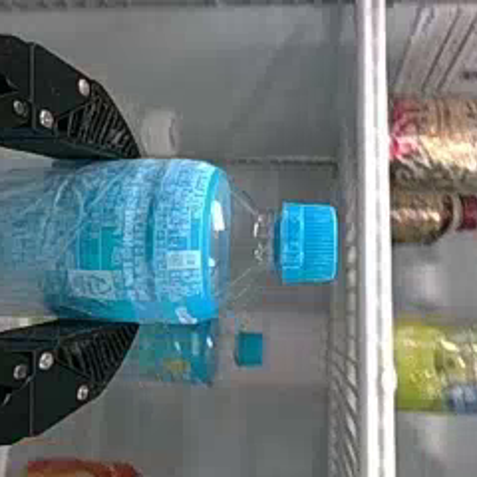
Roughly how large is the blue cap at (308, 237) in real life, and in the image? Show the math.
True size ~ 3.1 cm
Edge pixels: (308, 205), (308, 281)
Size in the image = 281 - 205 = 76 px
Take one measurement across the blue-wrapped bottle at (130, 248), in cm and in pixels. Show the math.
True size ~ 5.9 cm
Edge pixels: (130, 161), (130, 318)
Size in the image = 318 - 161 = 157 px
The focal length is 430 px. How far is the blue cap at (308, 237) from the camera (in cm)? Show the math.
Depth = focal length * true size / size in the image = 430 * 3.1 / 76 = 17.5 cm
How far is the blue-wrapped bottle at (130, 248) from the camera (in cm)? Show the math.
Depth = focal length * true size / size in the image = 430 * 5.9 / 157 = 16.2 cm
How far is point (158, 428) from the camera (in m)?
0.520
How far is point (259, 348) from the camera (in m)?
0.377
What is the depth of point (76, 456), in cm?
48.8
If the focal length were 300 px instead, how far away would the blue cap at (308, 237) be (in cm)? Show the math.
Depth = focal length * true size / size in the image = 300 * 3.1 / 76 = 12.2 cm
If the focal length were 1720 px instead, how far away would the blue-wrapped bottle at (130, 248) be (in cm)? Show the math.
Depth = focal length * true size / size in the image = 1720 * 5.9 / 157 = 64.6 cm
